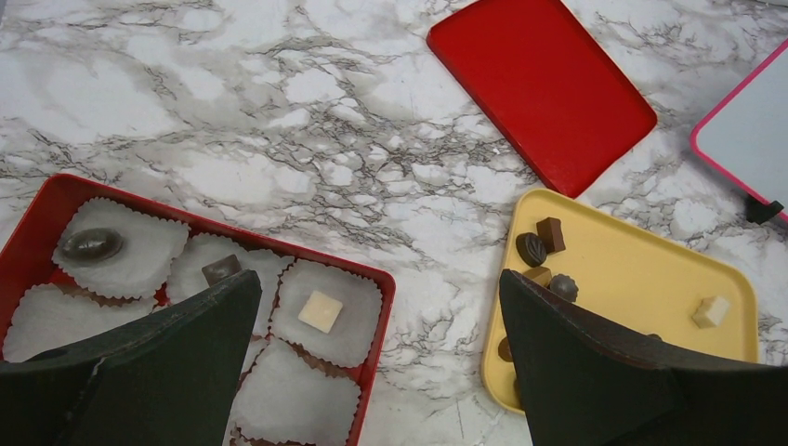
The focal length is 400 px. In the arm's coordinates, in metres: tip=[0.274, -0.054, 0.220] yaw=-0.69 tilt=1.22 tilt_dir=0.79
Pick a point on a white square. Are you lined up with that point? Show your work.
White square: at (321, 310)
Where the gripper would land if lowered straight down: (330, 328)
Offset right in the image ≈ -0.007 m
Offset up in the image ≈ 0.013 m
Image right, in the arm's axes = (cos(yaw), sin(yaw)) = (cos(-0.69), sin(-0.69)) = (0.771, -0.637)
Image up, in the arm's axes = (-sin(yaw), cos(yaw)) = (0.637, 0.771)
Move = offset right × image right + offset up × image up = -0.007 × (0.771, -0.637) + 0.013 × (0.637, 0.771) = (0.003, 0.014) m
New position = tip + move = (0.274, -0.054) + (0.003, 0.014) = (0.277, -0.040) m
Length of the move = √(0.003² + 0.014²) = 0.014 m
Lined up (within 0.02 m)? 0.014 < 0.02, so yes
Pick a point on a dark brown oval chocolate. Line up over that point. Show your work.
Dark brown oval chocolate: at (529, 245)
Where the gripper would land if lowered straight down: (330, 328)
Offset right in the image ≈ 0.189 m
Offset up in the image ≈ 0.081 m
Image right, in the arm's axes = (cos(yaw), sin(yaw)) = (cos(-0.69), sin(-0.69)) = (0.771, -0.637)
Image up, in the arm's axes = (-sin(yaw), cos(yaw)) = (0.637, 0.771)
Move = offset right × image right + offset up × image up = 0.189 × (0.771, -0.637) + 0.081 × (0.637, 0.771) = (0.197, -0.058) m
New position = tip + move = (0.274, -0.054) + (0.197, -0.058) = (0.471, -0.112) m
Length of the move = √(0.197² + (-0.058)²) = 0.205 m
Already lined up (within 0.02 m)? 0.205 ≥ 0.02, so no
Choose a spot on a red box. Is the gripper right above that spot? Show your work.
Red box: at (28, 269)
Where the gripper would land if lowered straight down: (330, 328)
Offset right in the image ≈ -0.207 m
Offset up in the image ≈ 0.034 m
Image right, in the arm's axes = (cos(yaw), sin(yaw)) = (cos(-0.69), sin(-0.69)) = (0.771, -0.637)
Image up, in the arm's axes = (-sin(yaw), cos(yaw)) = (0.637, 0.771)
Move = offset right × image right + offset up × image up = -0.207 × (0.771, -0.637) + 0.034 × (0.637, 0.771) = (-0.138, 0.158) m
New position = tip + move = (0.274, -0.054) + (-0.138, 0.158) = (0.136, 0.104) m
Length of the move = √((-0.138)² + 0.158²) = 0.210 m
Lined up (within 0.02 m)? 0.210 ≥ 0.02, so no
